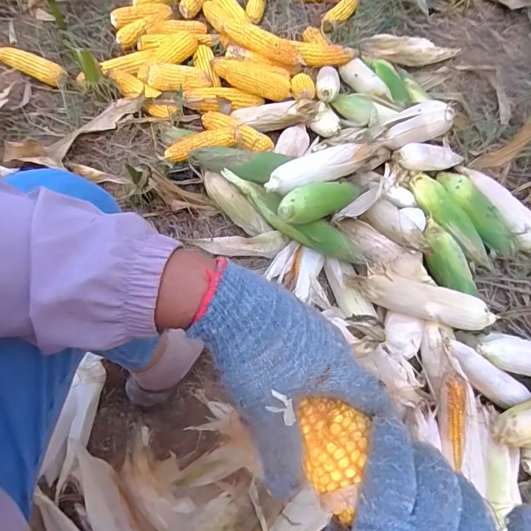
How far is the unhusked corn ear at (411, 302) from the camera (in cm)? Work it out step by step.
Edge pixels: (344, 280), (496, 320)
Physical span ≈ 29.2 cm
Apparent span = sqrt((496 - 344)^2 + (320 - 280)^2) = 157 px
Focal length ≈ 410 px
Distance from the camera = focal length * physical span / apparent span = 410 * 29.2 / 157 = 76.3 cm
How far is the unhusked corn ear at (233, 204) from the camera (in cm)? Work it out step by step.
Edge pixels: (203, 173), (264, 233)
Physical span ≈ 18.2 cm
Apparent span = sqrt((264 - 203)^2 + (233 - 173)^2) = 86 px
Distance from the camera = focal length * physical span / apparent span = 410 * 18.2 / 86 = 86.8 cm
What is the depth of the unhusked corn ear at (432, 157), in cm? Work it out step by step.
Edge pixels: (392, 157), (462, 157)
Physical span ≈ 16.7 cm
Apparent span = 462 - 392 = 70 px
Distance from the camera = focal length * physical span / apparent span = 410 * 16.7 / 70 = 97.8 cm
